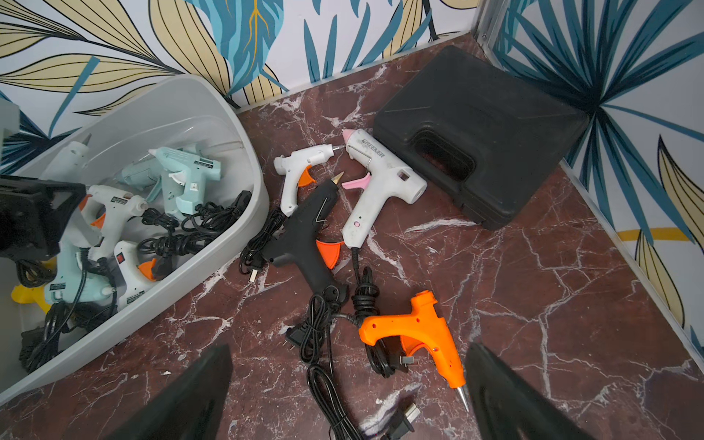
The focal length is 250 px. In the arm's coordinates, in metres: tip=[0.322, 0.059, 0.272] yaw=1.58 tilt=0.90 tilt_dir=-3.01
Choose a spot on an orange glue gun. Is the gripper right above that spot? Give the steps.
Orange glue gun: at (414, 331)
Spot straight below the gripper: (373, 344)
Error right in the picture ≈ 0.049 m
Error up in the picture ≈ 0.013 m
Picture right, in the arm's axes = (cos(yaw), sin(yaw)) = (cos(1.58), sin(1.58)) = (-0.009, 1.000)
Picture up, in the arm's axes = (-sin(yaw), cos(yaw)) = (-1.000, -0.009)
Move = error right × picture right + error up × picture up = 0.049 × (-0.009, 1.000) + 0.013 × (-1.000, -0.009) = (-0.013, 0.049) m
Target = tip + move = (0.322, 0.059) + (-0.013, 0.049) = (0.309, 0.108) m
Length of the move = √((-0.013)² + 0.049²) = 0.051 m
Lined up (within 0.02 m)? 0.051 ≥ 0.02, so no
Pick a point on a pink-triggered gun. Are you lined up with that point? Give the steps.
Pink-triggered gun: at (380, 178)
Spot straight below the gripper: (373, 344)
Error right in the picture ≈ 0.017 m
Error up in the picture ≈ 0.208 m
Picture right, in the arm's axes = (cos(yaw), sin(yaw)) = (cos(1.58), sin(1.58)) = (-0.009, 1.000)
Picture up, in the arm's axes = (-sin(yaw), cos(yaw)) = (-1.000, -0.009)
Move = error right × picture right + error up × picture up = 0.017 × (-0.009, 1.000) + 0.208 × (-1.000, -0.009) = (-0.208, 0.015) m
Target = tip + move = (0.322, 0.059) + (-0.208, 0.015) = (0.114, 0.074) m
Length of the move = √((-0.208)² + 0.015²) = 0.209 m
Lined up (within 0.02 m)? 0.209 ≥ 0.02, so no
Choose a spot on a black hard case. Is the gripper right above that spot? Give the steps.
Black hard case: at (479, 132)
Spot straight below the gripper: (373, 344)
Error right in the picture ≈ 0.154 m
Error up in the picture ≈ 0.245 m
Picture right, in the arm's axes = (cos(yaw), sin(yaw)) = (cos(1.58), sin(1.58)) = (-0.009, 1.000)
Picture up, in the arm's axes = (-sin(yaw), cos(yaw)) = (-1.000, -0.009)
Move = error right × picture right + error up × picture up = 0.154 × (-0.009, 1.000) + 0.245 × (-1.000, -0.009) = (-0.246, 0.152) m
Target = tip + move = (0.322, 0.059) + (-0.246, 0.152) = (0.076, 0.211) m
Length of the move = √((-0.246)² + 0.152²) = 0.289 m
Lined up (within 0.02 m)? 0.289 ≥ 0.02, so no
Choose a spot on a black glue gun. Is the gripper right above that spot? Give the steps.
Black glue gun: at (305, 237)
Spot straight below the gripper: (373, 344)
Error right in the picture ≈ -0.094 m
Error up in the picture ≈ 0.129 m
Picture right, in the arm's axes = (cos(yaw), sin(yaw)) = (cos(1.58), sin(1.58)) = (-0.009, 1.000)
Picture up, in the arm's axes = (-sin(yaw), cos(yaw)) = (-1.000, -0.009)
Move = error right × picture right + error up × picture up = -0.094 × (-0.009, 1.000) + 0.129 × (-1.000, -0.009) = (-0.128, -0.095) m
Target = tip + move = (0.322, 0.059) + (-0.128, -0.095) = (0.194, -0.036) m
Length of the move = √((-0.128)² + (-0.095)²) = 0.159 m
Lined up (within 0.02 m)? 0.159 ≥ 0.02, so no
